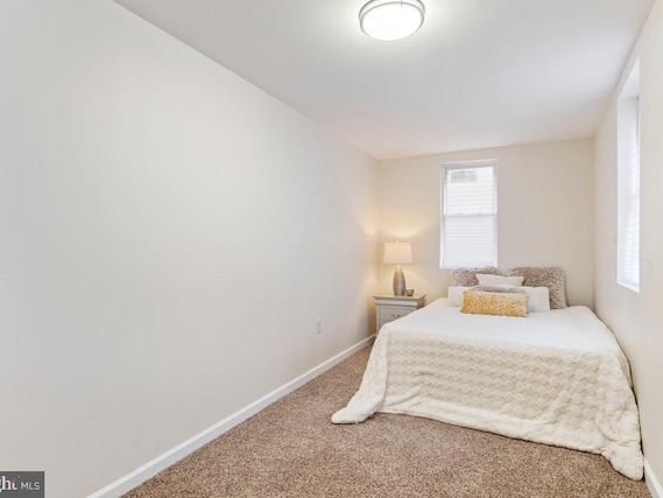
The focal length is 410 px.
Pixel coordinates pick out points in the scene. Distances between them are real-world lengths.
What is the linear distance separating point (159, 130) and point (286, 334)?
1.72 metres

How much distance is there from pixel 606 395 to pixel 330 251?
2.34 m

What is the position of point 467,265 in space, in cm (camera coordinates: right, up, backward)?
(155, -19, -464)

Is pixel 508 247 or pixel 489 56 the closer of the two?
pixel 489 56

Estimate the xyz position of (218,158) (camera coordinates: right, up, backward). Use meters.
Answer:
(-0.69, 0.55, -2.50)

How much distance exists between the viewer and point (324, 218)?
374 cm

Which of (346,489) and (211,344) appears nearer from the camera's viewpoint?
(346,489)

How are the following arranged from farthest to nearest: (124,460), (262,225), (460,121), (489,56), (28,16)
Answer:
1. (460,121)
2. (262,225)
3. (489,56)
4. (124,460)
5. (28,16)

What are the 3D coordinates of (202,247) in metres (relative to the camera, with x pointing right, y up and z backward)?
(-0.75, 0.01, -2.38)

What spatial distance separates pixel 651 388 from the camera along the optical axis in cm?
188

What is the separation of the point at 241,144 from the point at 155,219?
2.85 feet

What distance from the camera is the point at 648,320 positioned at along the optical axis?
1.93 metres

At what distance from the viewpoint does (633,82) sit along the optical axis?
2.42 metres

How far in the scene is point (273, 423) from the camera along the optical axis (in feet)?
8.58

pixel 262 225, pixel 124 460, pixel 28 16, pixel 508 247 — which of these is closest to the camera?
pixel 28 16

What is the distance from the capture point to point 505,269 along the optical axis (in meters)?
4.41

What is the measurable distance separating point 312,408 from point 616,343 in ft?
6.57

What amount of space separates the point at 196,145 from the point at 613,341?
2799 mm

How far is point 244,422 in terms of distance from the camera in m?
2.63

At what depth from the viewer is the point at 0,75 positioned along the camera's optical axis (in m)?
1.48

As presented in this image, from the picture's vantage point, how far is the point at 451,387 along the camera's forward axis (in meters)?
2.68

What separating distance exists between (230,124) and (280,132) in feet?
1.89

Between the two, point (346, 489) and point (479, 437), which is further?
point (479, 437)
